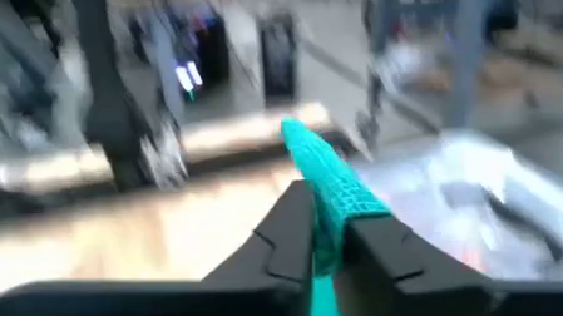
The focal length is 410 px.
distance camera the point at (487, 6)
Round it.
approximately 4 feet
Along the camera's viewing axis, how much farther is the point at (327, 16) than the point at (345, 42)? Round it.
approximately 3 feet
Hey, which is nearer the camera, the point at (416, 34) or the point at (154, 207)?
the point at (154, 207)
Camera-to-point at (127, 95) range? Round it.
approximately 2 feet
